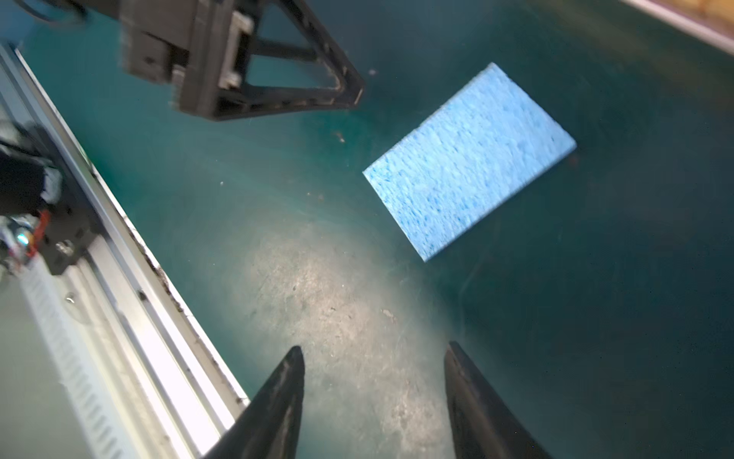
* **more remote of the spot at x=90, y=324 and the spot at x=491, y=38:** the spot at x=90, y=324
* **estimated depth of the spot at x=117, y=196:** 279 mm
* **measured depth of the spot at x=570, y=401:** 157 mm
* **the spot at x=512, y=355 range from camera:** 168 mm
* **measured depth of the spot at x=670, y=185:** 162 mm
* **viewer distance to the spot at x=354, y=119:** 224 mm
